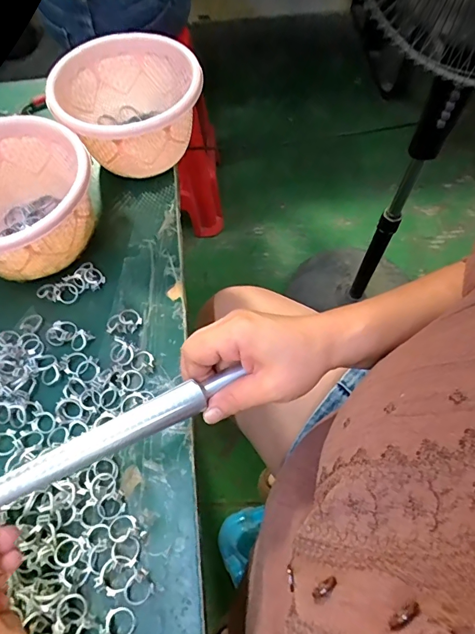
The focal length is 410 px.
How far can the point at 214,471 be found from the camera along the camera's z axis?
3.259 feet

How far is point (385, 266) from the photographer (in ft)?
4.069

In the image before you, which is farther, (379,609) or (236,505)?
(236,505)

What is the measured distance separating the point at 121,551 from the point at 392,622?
8.42 inches

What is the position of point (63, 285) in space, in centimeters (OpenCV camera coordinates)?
(-16.6, -3.0, 39.1)

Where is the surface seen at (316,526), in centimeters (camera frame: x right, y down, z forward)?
(4.1, 11.0, 21.6)

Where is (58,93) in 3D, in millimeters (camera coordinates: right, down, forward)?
(-175, -219, 402)

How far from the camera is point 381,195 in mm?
1412

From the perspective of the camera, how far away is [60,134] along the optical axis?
14.31 inches

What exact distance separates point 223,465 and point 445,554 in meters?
0.894

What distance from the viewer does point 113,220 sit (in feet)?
1.423

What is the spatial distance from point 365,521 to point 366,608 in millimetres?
42

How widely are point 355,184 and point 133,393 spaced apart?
51.47 inches

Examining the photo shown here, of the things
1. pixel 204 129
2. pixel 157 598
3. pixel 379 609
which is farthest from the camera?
pixel 204 129

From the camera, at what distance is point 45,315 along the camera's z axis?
1.257 feet

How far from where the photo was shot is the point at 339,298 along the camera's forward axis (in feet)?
3.831

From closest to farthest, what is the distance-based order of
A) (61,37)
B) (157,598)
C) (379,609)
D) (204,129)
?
(379,609)
(157,598)
(61,37)
(204,129)

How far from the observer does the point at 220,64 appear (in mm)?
1370

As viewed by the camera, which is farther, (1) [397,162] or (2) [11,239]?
(1) [397,162]

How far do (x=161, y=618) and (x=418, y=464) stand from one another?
0.212m

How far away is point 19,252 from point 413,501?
0.332m

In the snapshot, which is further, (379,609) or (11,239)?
(11,239)

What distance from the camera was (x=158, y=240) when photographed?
0.420 meters
